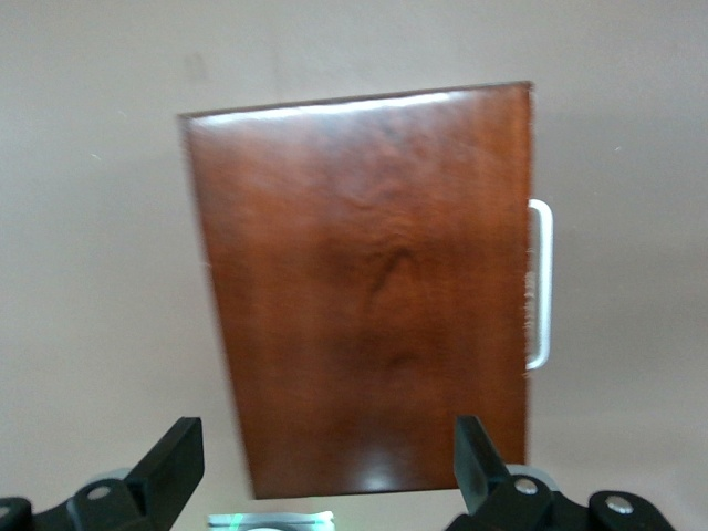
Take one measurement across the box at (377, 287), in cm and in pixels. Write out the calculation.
Real span ≈ 34.0 cm
Edges: (358, 97), (398, 490)
Span in pixels = √((398 − 358)² + (490 − 97)²) = 395 px
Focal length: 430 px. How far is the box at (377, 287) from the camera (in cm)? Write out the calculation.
Distance from the camera = focal length × real span ÷ span in pixels = 430 × 34.0 ÷ 395 = 37.0 cm
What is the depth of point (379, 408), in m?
0.371
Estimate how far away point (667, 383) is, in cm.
58.5
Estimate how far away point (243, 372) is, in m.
0.365
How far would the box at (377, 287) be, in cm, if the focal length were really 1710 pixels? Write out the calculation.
Distance from the camera = focal length × real span ÷ span in pixels = 1710 × 34.0 ÷ 395 = 147.2 cm
